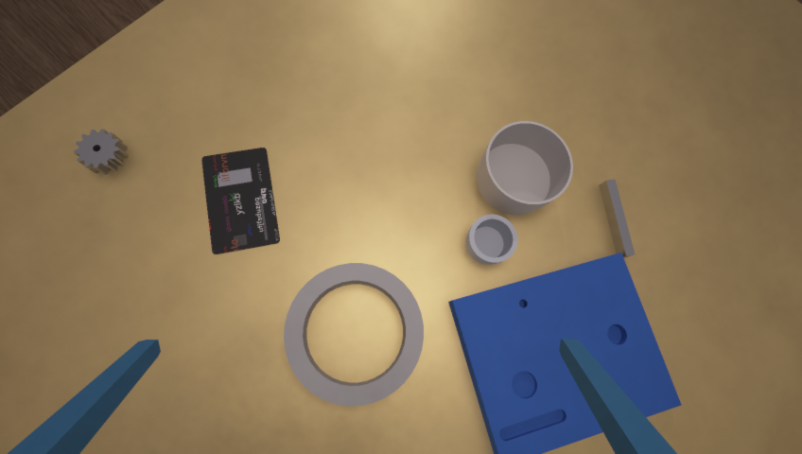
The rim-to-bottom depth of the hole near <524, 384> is 0.5 centimeters.
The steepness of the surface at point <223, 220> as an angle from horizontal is 0 deg.
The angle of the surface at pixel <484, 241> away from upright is 90 deg.
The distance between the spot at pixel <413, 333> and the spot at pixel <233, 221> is 17.2 centimeters.
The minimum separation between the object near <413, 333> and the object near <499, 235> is 6.0 centimeters.
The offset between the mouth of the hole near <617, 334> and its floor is 0.8 centimeters.
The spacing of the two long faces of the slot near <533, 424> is 0.9 centimeters.
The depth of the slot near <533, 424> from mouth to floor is 0.5 centimeters.
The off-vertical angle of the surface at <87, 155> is 89 deg.
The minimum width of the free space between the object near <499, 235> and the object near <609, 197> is 9.4 centimeters.
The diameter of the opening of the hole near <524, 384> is 2.0 centimeters.
